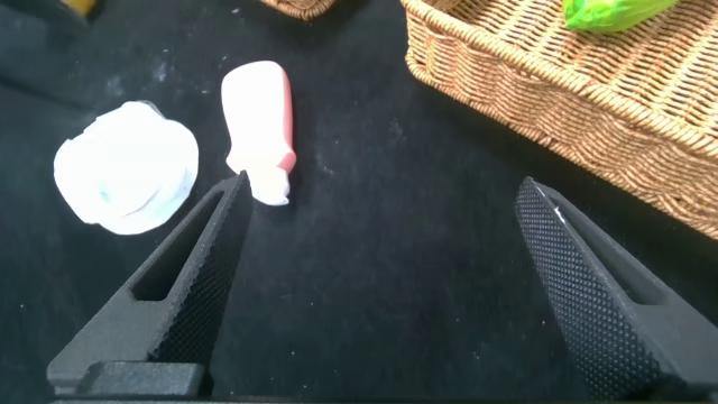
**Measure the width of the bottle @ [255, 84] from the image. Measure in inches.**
2 inches

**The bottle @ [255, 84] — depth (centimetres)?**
28 centimetres

